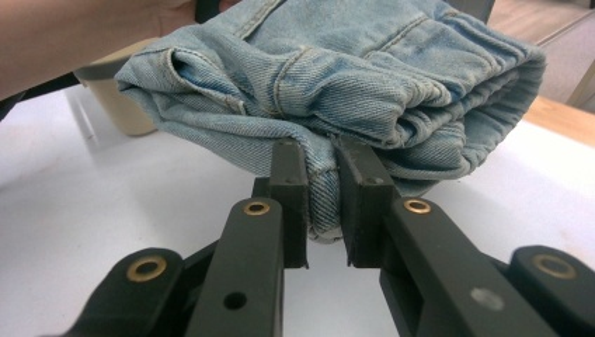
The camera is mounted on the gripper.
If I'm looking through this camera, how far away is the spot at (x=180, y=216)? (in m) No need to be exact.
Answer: Roughly 0.26 m.
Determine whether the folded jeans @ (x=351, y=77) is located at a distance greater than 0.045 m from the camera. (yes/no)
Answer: Yes.
